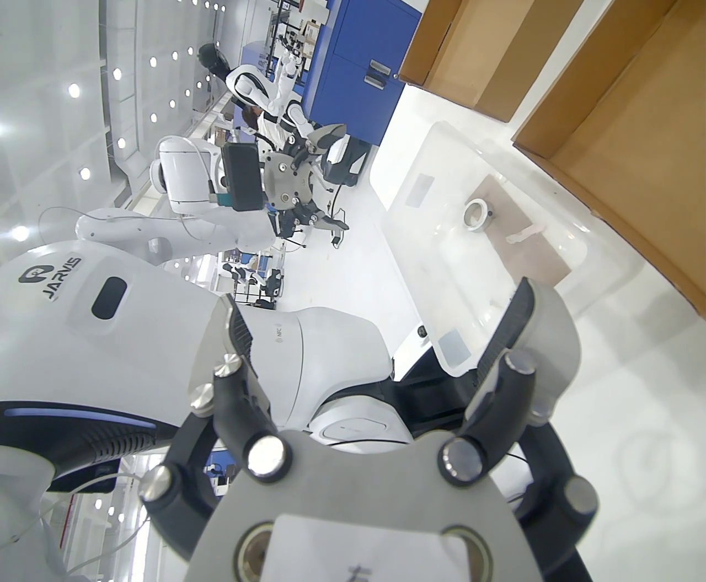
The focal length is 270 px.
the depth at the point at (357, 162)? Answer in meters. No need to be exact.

2.58 m

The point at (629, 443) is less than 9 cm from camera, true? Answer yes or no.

no

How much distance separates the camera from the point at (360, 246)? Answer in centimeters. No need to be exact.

230 cm

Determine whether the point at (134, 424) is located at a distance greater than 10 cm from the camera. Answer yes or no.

yes

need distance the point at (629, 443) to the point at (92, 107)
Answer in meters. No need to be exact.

5.47 m

